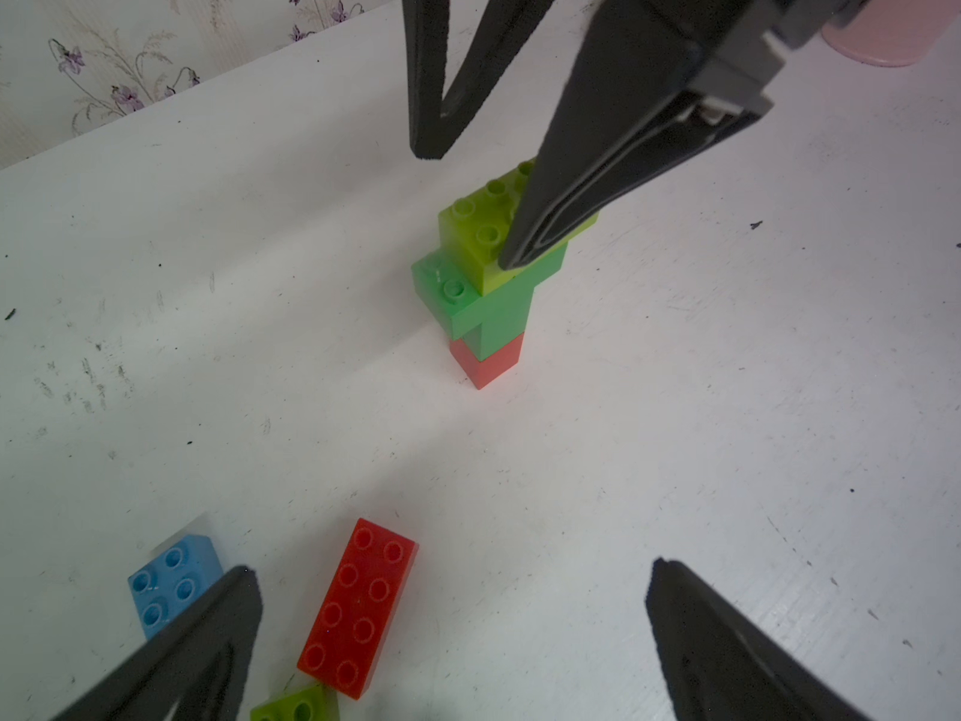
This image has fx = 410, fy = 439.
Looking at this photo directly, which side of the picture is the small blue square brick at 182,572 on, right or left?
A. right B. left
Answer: B
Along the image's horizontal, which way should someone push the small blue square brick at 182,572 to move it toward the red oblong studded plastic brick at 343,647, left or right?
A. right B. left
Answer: A
